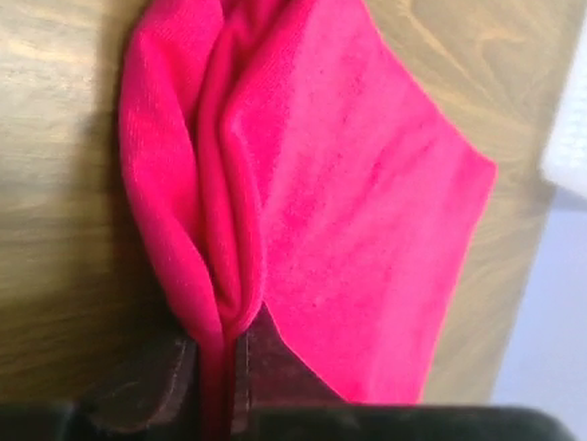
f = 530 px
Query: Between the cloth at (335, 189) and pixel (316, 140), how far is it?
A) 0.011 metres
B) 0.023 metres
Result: B) 0.023 metres
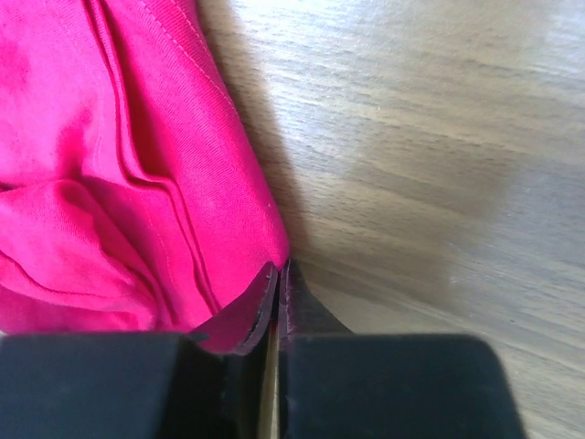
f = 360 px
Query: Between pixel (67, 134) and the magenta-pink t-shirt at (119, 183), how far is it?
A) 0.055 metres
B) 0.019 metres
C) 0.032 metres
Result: C) 0.032 metres
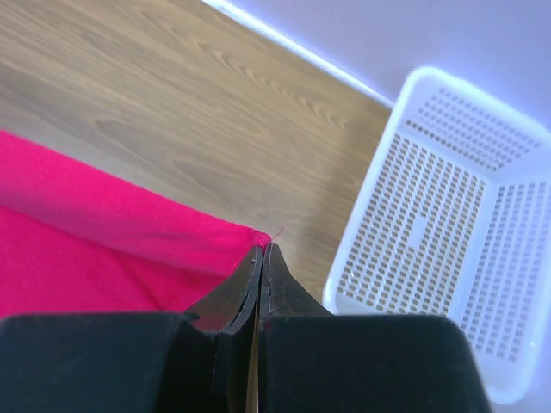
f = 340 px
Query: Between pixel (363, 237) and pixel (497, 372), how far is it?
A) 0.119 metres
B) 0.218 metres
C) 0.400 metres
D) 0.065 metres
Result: B) 0.218 metres
